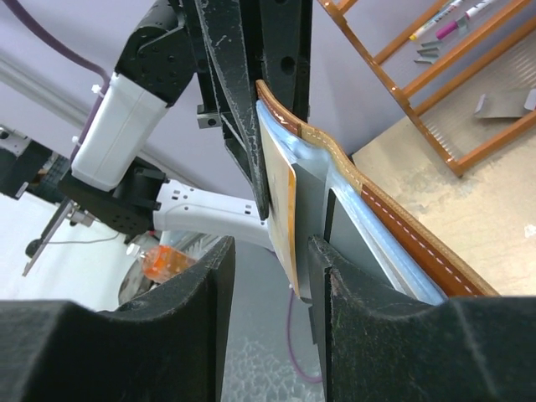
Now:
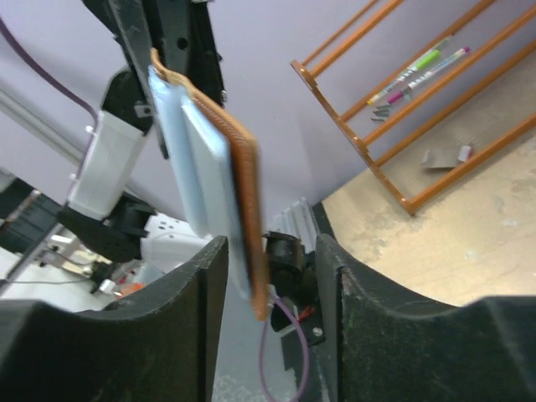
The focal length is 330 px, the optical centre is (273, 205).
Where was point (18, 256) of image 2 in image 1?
[55, 209]
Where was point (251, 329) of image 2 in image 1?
[278, 296]
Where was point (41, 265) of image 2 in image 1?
[71, 224]
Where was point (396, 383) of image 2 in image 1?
on the gripper
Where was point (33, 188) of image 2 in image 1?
[49, 148]
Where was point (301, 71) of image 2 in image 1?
[326, 5]
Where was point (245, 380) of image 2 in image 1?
[274, 348]
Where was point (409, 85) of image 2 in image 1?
[468, 11]
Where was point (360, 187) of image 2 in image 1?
[396, 139]
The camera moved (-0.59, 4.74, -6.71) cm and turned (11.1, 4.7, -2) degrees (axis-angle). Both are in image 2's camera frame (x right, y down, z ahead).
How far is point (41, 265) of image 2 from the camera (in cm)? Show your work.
In image 1: (71, 224)
Lens distortion: small
Without the rotation = (71, 224) rotated by (-11.1, -4.7, 2) degrees = (23, 284)
Shift in y = 284 - 265 = 19 px
Pixels from centre = 284 - 205 = 79 px
Depth = (focal length · move down - pixels from centre · move ahead) / shift = (330 · 4.74 - 79 · (-6.71)) / 19 = (1564.2 - (-530.09)) / 19 = 2094.29 / 19 = 110.2 cm
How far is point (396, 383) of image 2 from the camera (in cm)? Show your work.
In image 1: it moves with the camera, so can't triangulate
Depth ≈ 6.1 cm
